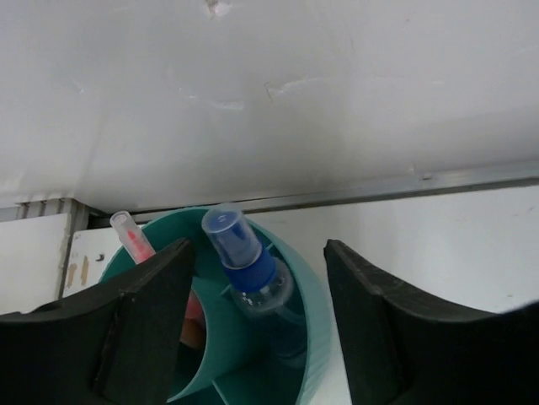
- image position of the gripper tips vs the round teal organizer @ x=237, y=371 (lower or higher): Higher
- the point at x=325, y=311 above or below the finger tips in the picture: Below
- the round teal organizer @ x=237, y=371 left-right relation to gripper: Left
